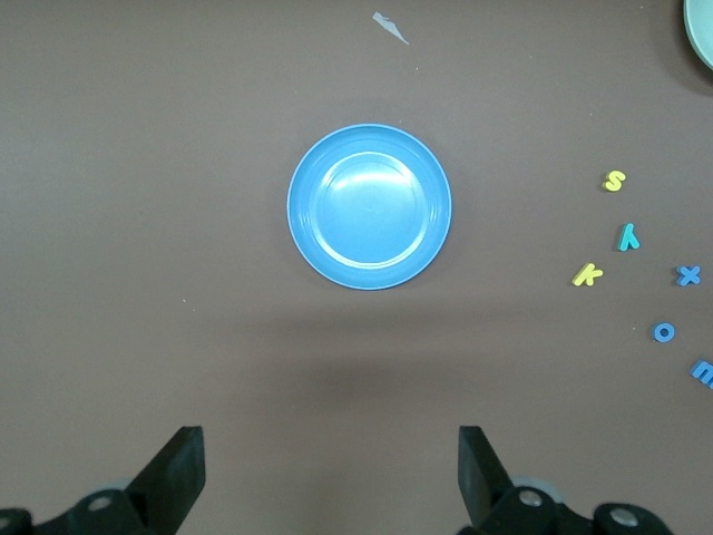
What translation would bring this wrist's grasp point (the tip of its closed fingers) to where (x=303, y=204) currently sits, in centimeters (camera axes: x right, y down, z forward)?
(-5.9, -14.5, 36.4)

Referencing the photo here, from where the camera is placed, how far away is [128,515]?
0.099m

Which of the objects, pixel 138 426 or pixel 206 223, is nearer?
pixel 206 223

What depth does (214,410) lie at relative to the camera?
579 millimetres

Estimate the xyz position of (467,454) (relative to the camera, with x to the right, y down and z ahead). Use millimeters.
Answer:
(34, 58, 136)

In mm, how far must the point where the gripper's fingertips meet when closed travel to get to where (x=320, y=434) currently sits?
444

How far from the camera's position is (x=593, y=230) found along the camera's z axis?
1.755ft

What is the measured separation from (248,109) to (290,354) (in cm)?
31.4

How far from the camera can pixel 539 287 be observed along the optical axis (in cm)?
54.5

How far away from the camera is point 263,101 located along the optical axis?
52.9 cm

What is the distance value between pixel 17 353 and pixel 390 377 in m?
0.504

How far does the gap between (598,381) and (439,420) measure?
213 mm

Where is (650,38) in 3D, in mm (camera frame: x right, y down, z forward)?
(343, -276, 506)

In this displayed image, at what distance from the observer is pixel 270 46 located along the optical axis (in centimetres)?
52.0

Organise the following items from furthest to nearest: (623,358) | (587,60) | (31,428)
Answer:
(31,428)
(623,358)
(587,60)

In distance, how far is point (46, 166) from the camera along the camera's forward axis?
547 mm

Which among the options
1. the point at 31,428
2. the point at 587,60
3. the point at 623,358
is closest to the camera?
the point at 587,60

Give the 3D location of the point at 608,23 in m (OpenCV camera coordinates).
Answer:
(0.294, -0.293, 0.505)

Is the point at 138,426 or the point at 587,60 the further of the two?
the point at 138,426

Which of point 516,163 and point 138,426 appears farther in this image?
point 138,426

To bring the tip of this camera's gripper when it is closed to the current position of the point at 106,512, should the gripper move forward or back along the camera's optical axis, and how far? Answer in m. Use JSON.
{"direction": "back", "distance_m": 0.064}

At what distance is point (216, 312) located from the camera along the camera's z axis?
22.15 inches

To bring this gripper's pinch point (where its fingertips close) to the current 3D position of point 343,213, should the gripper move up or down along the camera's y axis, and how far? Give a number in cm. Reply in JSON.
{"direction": "up", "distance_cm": 13.5}

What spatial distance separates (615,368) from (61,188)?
29.55 inches

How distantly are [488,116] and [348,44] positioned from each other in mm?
191

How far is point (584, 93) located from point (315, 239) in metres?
0.370

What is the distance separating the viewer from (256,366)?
0.570m
